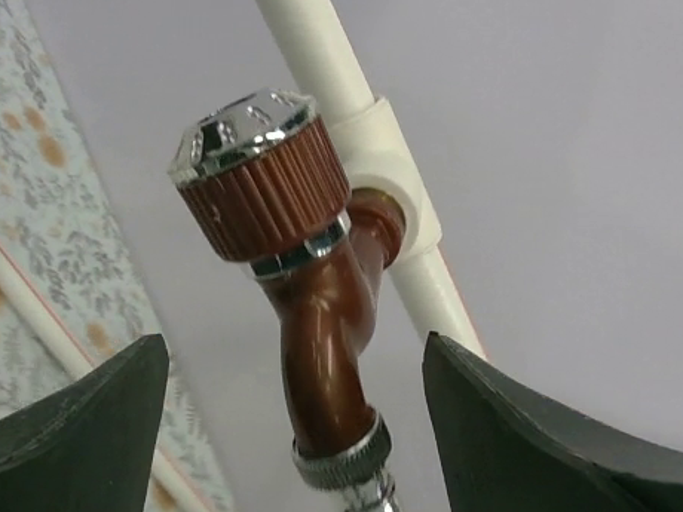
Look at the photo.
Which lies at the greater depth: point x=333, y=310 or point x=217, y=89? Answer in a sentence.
Comparing how far point x=333, y=310 and point x=217, y=89 are from the camera, the farther is point x=217, y=89.
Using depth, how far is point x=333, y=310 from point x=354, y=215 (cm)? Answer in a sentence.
Point x=333, y=310 and point x=354, y=215 are 6.4 centimetres apart.
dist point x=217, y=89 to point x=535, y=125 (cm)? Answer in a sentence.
A string stretched from point x=217, y=89 to point x=535, y=125 would measure 35.2 centimetres.
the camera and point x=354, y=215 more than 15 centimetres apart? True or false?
True
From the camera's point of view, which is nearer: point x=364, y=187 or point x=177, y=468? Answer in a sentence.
In the comparison between point x=364, y=187 and point x=177, y=468, the closer to the camera is point x=364, y=187.
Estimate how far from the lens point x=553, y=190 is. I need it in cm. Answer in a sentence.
From where the picture was taken, point x=553, y=190 is about 61.7 centimetres away.
